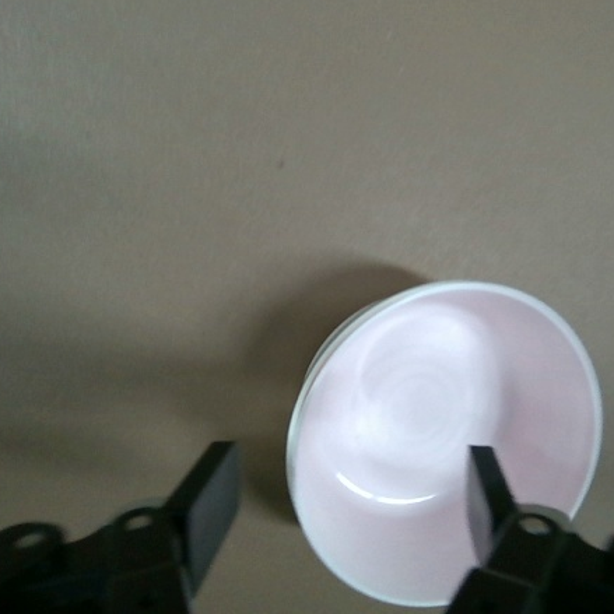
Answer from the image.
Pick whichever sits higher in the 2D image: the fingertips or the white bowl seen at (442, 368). The white bowl seen at (442, 368) is higher in the 2D image.
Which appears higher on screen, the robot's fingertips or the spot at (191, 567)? In the photo, the robot's fingertips appear higher than the spot at (191, 567).
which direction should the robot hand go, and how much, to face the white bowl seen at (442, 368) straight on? Roughly 3.3 centimetres to the right and 2.2 centimetres up.
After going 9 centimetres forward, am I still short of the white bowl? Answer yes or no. no
